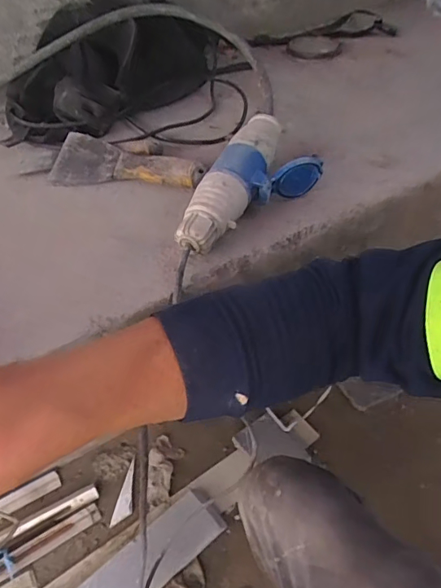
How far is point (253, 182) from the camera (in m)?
0.42
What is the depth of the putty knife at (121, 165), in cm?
51.5
